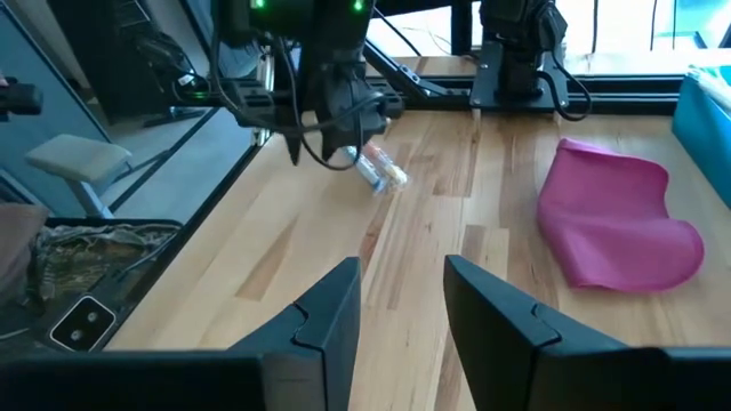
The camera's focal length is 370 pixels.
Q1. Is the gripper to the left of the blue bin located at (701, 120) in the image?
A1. yes

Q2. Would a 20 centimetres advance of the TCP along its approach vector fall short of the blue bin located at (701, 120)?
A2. yes

